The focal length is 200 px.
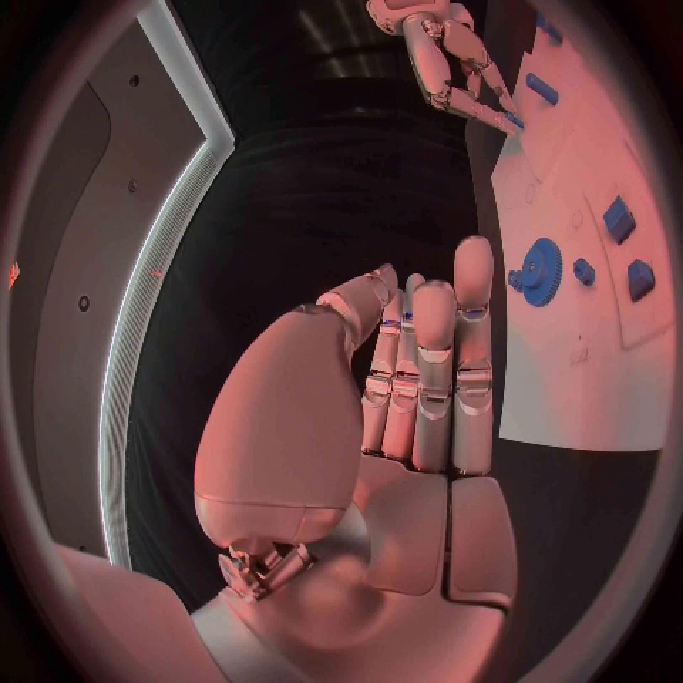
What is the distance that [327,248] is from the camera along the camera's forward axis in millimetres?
706

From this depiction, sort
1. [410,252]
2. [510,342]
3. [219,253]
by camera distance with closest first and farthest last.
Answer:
[510,342] → [410,252] → [219,253]

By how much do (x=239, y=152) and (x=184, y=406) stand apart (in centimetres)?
148.3

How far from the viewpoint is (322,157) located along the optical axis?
0.877 meters

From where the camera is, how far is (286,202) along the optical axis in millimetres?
818

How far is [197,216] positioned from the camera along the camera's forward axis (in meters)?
0.985

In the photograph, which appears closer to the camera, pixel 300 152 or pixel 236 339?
pixel 236 339

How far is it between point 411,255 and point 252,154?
128.4cm

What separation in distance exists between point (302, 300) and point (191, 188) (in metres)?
1.215

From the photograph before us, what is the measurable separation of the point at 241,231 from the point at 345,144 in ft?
2.274

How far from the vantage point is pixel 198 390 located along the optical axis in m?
0.669

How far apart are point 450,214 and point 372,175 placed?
1.269 ft

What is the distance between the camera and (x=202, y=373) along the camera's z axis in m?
0.683

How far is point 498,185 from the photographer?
23.0 cm

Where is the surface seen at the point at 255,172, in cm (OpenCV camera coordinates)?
(-55.3, -84.4, 96.0)

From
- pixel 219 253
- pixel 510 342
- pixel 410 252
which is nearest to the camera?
pixel 510 342

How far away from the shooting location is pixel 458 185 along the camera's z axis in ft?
2.330

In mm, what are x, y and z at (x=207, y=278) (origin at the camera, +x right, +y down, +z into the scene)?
(-680, -252, 800)

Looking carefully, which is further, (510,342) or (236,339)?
(236,339)

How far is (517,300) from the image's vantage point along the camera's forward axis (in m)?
0.192

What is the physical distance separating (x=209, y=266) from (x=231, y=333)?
0.380 meters

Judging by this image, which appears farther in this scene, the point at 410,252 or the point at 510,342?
the point at 410,252

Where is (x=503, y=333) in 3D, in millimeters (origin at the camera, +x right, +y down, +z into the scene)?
(230, -9, 224)
